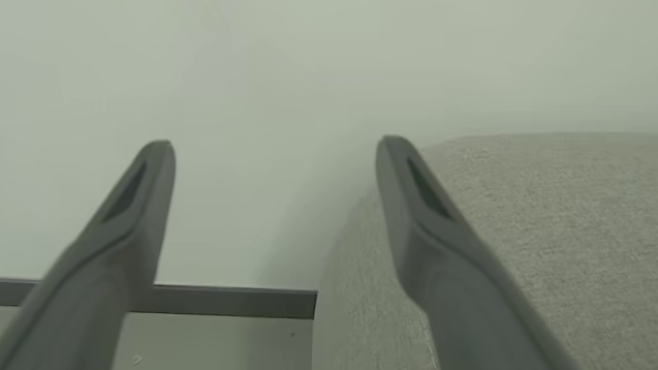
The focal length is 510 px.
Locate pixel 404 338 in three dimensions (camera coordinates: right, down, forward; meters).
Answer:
(0.032, 0.067, 0.240)

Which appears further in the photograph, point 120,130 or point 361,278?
point 120,130

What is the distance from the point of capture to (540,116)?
0.446 metres

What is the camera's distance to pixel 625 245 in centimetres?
23.9

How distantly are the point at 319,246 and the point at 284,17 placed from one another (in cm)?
24.6

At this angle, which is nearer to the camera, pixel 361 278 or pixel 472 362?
pixel 472 362

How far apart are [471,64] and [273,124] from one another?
16.3 centimetres

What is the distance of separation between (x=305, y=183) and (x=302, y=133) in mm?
55

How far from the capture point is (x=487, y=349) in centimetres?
7.1

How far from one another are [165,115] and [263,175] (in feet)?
0.346

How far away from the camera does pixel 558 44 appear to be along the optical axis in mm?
404

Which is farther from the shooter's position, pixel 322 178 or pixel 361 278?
pixel 322 178

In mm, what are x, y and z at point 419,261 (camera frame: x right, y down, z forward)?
(14, 12, 87)

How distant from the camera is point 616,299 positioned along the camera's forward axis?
0.711 ft

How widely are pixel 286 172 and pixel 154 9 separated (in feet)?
0.605

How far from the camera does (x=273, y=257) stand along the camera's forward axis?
1.778 feet

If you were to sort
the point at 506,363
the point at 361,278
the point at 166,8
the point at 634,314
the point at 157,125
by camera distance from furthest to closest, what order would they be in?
the point at 157,125
the point at 166,8
the point at 361,278
the point at 634,314
the point at 506,363

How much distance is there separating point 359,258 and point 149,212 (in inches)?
9.02

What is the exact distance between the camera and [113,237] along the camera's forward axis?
76 mm

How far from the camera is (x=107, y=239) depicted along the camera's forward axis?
0.076 metres

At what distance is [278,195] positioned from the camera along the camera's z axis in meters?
0.488

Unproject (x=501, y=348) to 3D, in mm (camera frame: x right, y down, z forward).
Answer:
(21, 20, 70)

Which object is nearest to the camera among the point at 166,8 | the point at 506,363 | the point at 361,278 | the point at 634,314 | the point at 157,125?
the point at 506,363
